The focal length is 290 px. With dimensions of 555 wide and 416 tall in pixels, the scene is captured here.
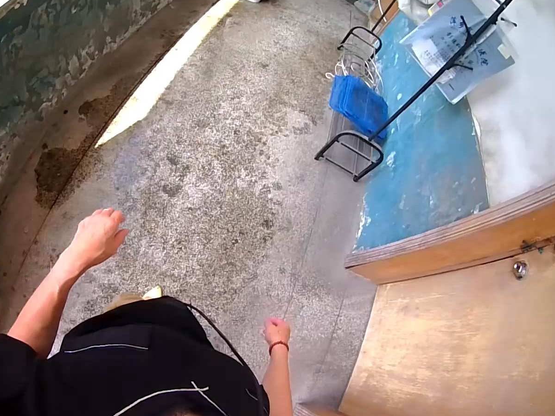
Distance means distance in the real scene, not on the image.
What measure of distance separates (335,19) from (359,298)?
10.222 ft

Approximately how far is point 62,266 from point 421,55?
4.817 feet

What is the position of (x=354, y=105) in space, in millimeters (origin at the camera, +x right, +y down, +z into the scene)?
(546, -690, 1822)

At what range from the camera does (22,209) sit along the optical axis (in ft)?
3.423

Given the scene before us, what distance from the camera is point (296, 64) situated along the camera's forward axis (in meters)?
2.233

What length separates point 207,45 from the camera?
1926 millimetres

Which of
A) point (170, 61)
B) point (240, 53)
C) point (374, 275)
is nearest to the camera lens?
point (374, 275)

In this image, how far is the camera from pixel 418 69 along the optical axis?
1.852 meters

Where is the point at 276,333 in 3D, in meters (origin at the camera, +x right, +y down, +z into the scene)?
(0.007, 0.286, 0.613)

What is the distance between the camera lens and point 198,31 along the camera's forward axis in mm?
1902

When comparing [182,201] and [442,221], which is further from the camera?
[182,201]

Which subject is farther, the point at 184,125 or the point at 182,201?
the point at 184,125

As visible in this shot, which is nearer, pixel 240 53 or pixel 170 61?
pixel 170 61

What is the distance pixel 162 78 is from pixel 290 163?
1.003 metres

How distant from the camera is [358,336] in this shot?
156.8 centimetres

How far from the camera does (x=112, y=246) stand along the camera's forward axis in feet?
1.246

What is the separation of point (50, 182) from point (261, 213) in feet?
3.895

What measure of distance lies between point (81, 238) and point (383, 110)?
2.092m

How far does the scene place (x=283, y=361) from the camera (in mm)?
553

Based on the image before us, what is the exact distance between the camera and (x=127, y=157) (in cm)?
137.9

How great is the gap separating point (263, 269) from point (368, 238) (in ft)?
2.209

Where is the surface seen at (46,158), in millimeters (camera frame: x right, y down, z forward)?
(-1236, -303, 1165)

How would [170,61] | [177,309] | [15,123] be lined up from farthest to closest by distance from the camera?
[170,61] → [15,123] → [177,309]
